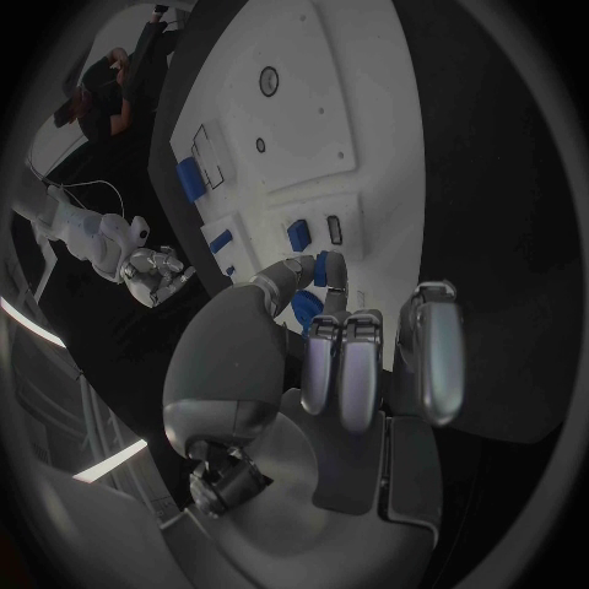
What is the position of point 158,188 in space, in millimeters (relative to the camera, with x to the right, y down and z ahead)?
(-484, -302, 416)

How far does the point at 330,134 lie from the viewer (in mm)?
98

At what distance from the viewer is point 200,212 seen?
0.990 ft

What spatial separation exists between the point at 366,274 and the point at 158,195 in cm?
71.9

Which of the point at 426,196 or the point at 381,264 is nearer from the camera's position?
the point at 426,196

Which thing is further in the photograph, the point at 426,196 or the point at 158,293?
the point at 158,293

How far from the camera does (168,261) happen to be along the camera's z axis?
10.00 inches

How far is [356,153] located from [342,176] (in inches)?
0.80

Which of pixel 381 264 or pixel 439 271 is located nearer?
pixel 439 271

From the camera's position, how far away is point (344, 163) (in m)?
0.11

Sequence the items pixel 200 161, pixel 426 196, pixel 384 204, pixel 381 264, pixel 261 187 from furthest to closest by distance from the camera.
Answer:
1. pixel 200 161
2. pixel 261 187
3. pixel 381 264
4. pixel 384 204
5. pixel 426 196

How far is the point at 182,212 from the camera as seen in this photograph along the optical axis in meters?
0.39

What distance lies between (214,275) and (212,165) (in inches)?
13.87

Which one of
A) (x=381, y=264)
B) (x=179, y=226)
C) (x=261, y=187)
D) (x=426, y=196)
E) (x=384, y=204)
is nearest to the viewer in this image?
(x=426, y=196)

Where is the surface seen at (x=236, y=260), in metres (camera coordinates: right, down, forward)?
(-0.109, -0.050, 0.288)

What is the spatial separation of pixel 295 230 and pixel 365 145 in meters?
0.09

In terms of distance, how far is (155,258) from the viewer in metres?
0.25

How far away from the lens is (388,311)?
0.17 metres

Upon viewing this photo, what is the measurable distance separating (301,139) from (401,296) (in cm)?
14.9

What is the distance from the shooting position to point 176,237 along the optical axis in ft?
1.81

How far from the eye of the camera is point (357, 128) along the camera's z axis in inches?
3.57

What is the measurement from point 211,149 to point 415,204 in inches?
8.74

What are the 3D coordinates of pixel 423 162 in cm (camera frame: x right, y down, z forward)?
(8.7, -7.1, 7.6)
